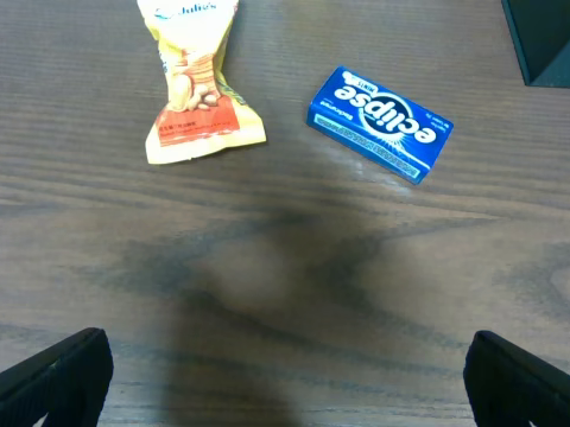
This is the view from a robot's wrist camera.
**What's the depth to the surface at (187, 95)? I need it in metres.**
0.211 m or so.

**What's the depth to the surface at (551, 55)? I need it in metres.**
0.237 m or so.

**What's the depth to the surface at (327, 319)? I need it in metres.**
0.195 m or so.

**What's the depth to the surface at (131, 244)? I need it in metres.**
0.205 m or so.

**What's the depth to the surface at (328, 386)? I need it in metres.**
0.183 m or so.

